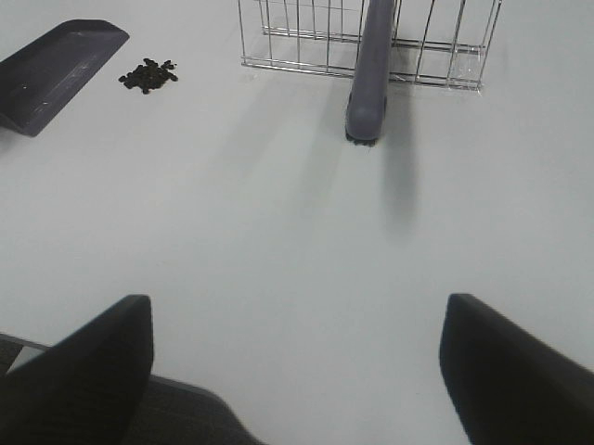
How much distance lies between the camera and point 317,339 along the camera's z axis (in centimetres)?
35.8

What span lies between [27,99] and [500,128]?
54.7cm

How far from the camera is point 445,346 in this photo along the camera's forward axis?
11.4 centimetres

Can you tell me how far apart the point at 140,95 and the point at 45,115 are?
0.107 metres

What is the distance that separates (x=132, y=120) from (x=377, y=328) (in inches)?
14.22

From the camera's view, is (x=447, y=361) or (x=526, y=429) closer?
(x=526, y=429)

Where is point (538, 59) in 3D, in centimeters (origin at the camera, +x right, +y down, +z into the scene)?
(29.9, -18.2, 58.1)

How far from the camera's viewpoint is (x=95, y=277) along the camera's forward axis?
40.0cm

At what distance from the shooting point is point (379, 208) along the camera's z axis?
1.439 feet

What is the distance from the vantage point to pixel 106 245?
1.384 feet

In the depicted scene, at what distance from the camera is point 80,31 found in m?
0.652

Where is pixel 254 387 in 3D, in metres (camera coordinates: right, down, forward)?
(-0.031, 0.130, 0.337)

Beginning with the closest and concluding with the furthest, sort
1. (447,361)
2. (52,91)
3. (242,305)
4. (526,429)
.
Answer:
(526,429) < (447,361) < (242,305) < (52,91)

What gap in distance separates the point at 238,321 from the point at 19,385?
302 mm

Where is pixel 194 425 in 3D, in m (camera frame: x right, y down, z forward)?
(-0.070, 0.150, 0.321)

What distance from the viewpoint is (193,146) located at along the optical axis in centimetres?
50.1

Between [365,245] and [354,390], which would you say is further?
[365,245]

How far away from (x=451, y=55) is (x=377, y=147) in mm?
170

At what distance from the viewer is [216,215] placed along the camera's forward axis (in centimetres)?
43.9

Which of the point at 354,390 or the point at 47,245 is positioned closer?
the point at 354,390

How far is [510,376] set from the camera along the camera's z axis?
0.089 m

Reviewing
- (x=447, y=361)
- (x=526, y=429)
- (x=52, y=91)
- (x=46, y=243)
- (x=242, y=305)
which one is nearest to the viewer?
(x=526, y=429)

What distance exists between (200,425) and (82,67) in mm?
479
